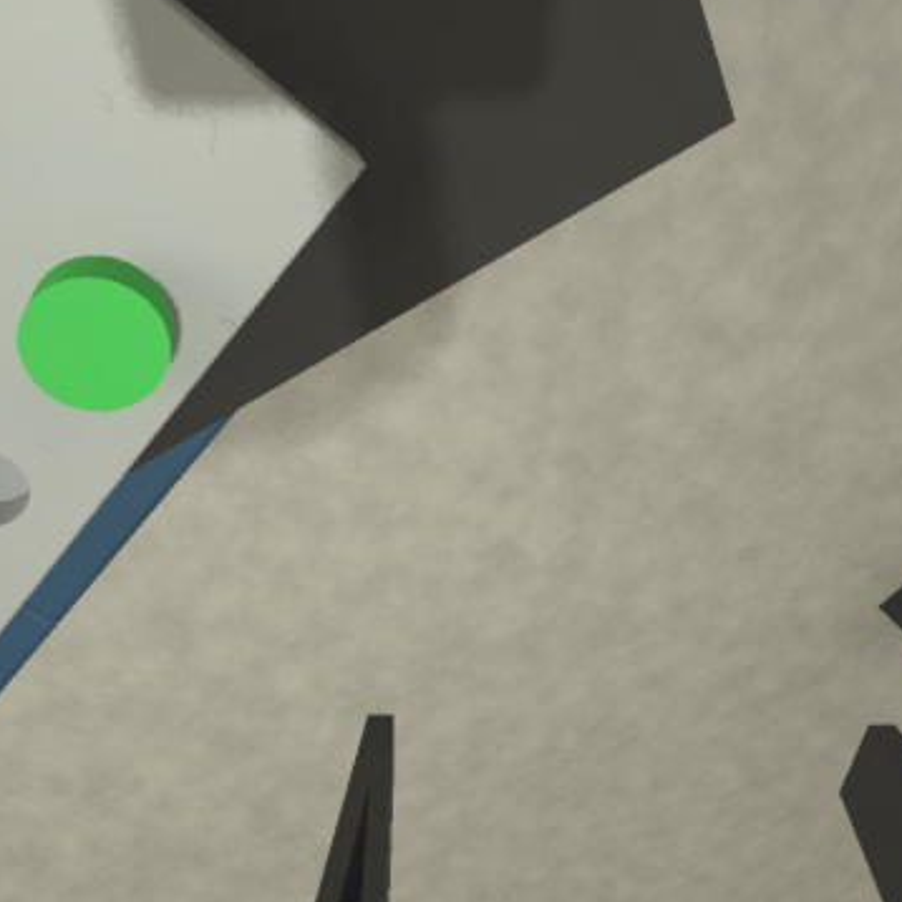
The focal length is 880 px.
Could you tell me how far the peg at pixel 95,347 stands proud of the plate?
about 0.009 m

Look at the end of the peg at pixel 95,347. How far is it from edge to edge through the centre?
about 0.019 m

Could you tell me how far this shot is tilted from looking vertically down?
about 33 deg

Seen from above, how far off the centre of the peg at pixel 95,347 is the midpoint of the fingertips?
about 0.086 m

